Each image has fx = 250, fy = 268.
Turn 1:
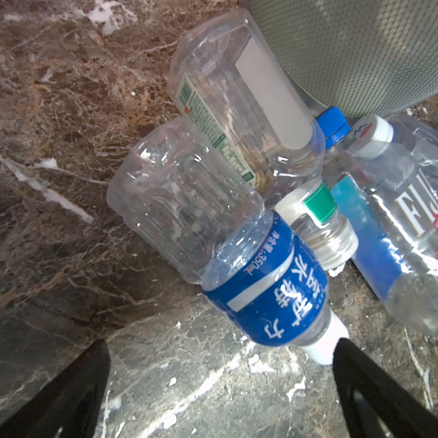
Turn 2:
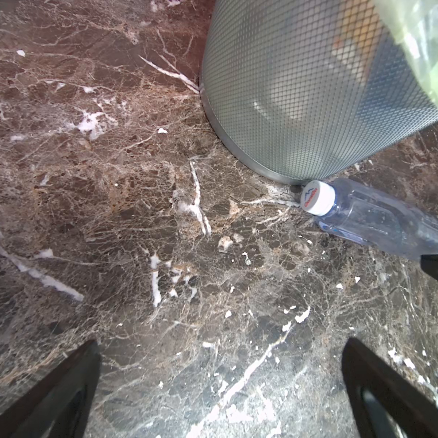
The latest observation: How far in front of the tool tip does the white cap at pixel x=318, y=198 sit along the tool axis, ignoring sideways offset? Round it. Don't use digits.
Sixteen centimetres
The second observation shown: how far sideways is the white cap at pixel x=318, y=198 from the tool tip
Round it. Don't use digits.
Right ten centimetres
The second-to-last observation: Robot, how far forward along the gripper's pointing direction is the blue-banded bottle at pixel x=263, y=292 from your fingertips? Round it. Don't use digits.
Three centimetres
